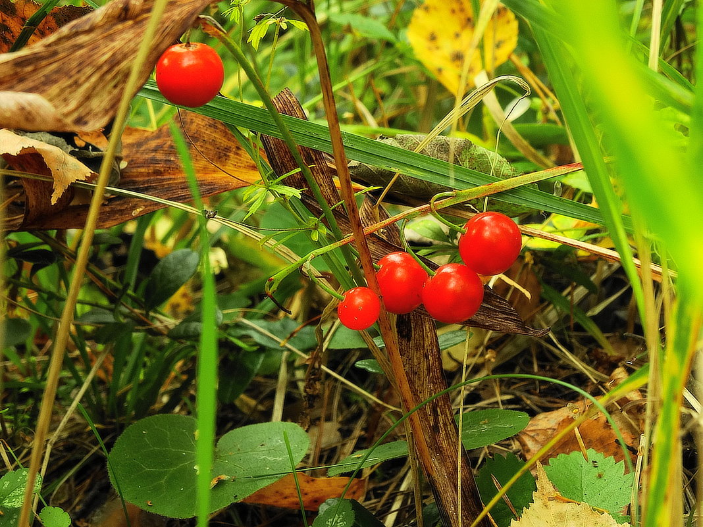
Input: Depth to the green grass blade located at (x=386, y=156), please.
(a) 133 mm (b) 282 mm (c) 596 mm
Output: a
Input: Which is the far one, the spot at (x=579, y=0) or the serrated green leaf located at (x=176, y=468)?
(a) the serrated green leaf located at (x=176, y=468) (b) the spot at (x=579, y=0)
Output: a
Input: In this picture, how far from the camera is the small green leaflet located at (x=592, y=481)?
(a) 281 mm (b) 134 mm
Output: b
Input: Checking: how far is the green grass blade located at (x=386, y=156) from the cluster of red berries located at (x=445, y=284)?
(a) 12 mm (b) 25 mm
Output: b
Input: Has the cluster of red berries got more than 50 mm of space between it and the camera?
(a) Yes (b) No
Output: a
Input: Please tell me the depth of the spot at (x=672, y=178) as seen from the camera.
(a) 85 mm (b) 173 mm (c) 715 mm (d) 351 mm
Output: a
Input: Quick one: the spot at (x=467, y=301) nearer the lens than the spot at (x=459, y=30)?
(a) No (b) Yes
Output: b
